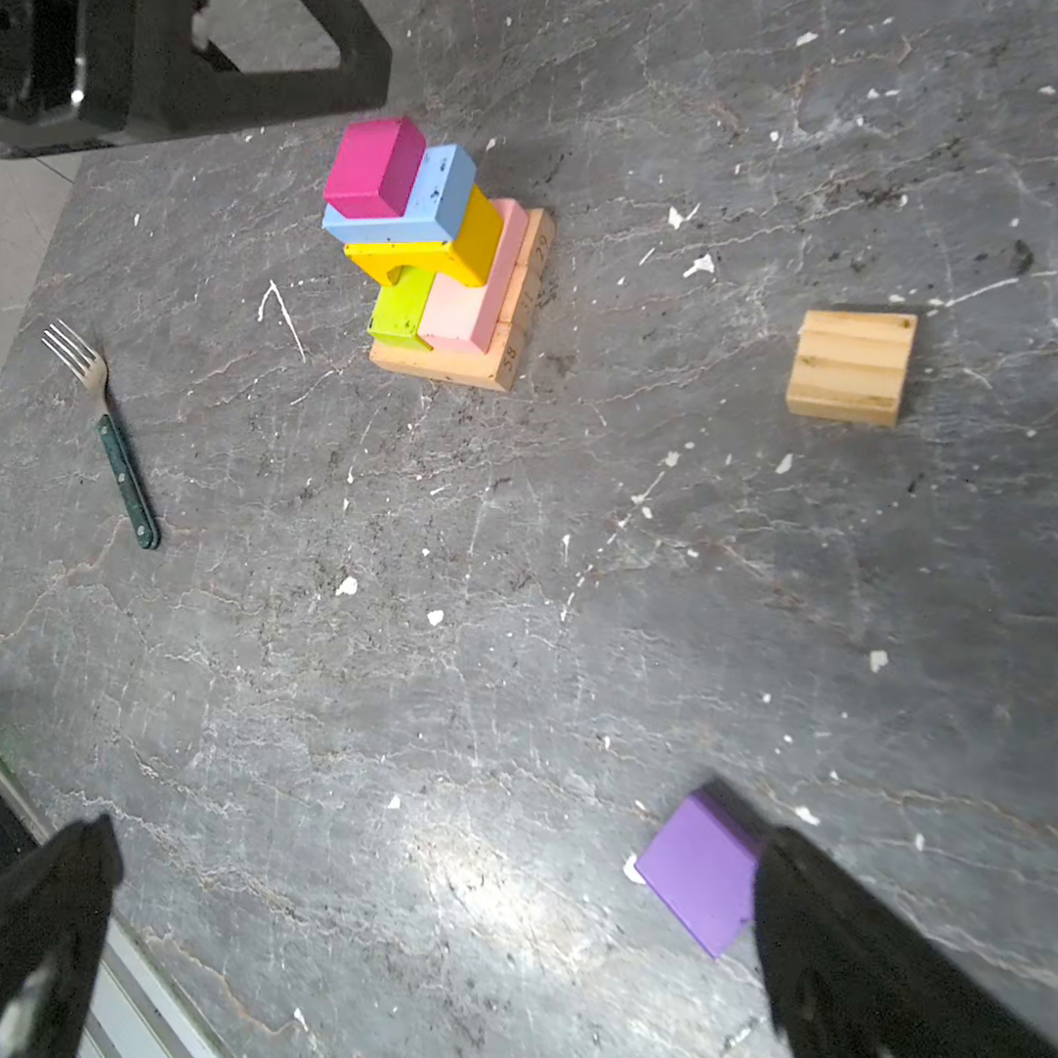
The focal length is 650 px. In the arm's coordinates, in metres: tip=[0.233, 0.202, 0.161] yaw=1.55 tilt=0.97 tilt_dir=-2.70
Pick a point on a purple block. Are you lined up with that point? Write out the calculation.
Purple block: pixel (698, 863)
Going straight down, the gripper lands at: (680, 789)
Offset right in the image ≈ 0.006 m
Offset up in the image ≈ -0.018 m
Image right, in the arm's axes = (cos(yaw), sin(yaw)) = (cos(1.55), sin(1.55)) = (0.021, 1.000)
Image up, in the arm's axes = (-sin(yaw), cos(yaw)) = (-1.000, 0.021)
Move = offset right · image right + offset up · image up = 0.006 · (0.021, 1.000) + (-0.018) · (-1.000, 0.021) = (0.018, 0.006) m
Target = tip + move = (0.233, 0.202) + (0.018, 0.006) = (0.251, 0.208) m
Length of the move = √(0.018² + 0.006²) = 0.019 m
Lined up (within 0.02 m)? 0.019 < 0.02, so yes
